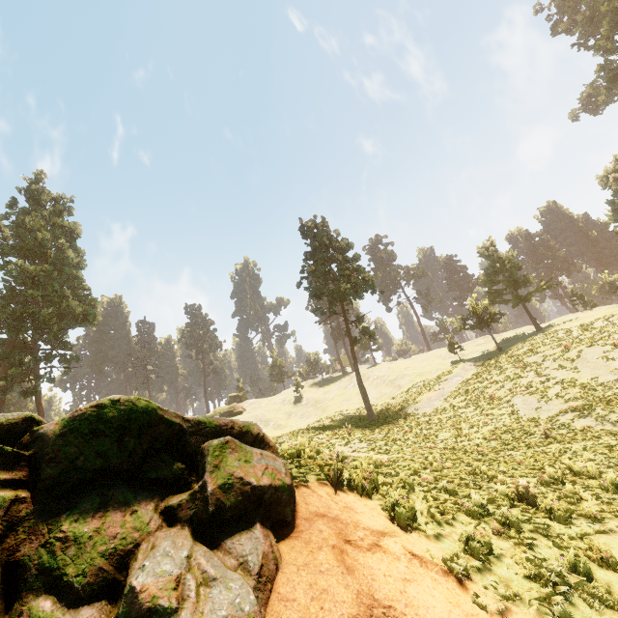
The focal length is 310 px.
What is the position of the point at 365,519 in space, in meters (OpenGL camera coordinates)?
(1.08, -4.05, -5.93)

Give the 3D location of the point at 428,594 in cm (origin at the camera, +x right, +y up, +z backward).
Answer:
(176, -422, -457)

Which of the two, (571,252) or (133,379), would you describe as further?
(133,379)

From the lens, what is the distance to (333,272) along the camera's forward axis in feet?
109

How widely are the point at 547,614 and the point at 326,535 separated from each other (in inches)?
135

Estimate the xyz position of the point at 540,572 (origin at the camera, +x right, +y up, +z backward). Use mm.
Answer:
(4035, -4590, -5391)

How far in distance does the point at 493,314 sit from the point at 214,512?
4096cm

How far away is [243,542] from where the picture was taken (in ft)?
14.7

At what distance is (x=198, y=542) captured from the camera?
4477mm

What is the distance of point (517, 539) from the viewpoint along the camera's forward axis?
20.8ft

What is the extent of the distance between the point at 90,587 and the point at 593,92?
270 feet

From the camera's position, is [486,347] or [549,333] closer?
[549,333]

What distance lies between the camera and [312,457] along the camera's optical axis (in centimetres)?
874

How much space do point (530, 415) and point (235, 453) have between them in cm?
2069

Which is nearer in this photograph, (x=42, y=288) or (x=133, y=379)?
(x=42, y=288)

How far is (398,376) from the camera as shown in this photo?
4356 centimetres

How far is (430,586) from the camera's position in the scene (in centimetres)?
476

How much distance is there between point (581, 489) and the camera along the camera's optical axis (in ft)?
30.6

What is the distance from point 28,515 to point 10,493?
373 mm

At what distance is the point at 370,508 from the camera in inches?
253

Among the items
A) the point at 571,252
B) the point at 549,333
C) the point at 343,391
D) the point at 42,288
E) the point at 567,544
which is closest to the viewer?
the point at 567,544

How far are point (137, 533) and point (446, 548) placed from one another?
5296 millimetres

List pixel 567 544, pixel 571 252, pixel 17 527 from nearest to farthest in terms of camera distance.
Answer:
pixel 17 527 < pixel 567 544 < pixel 571 252
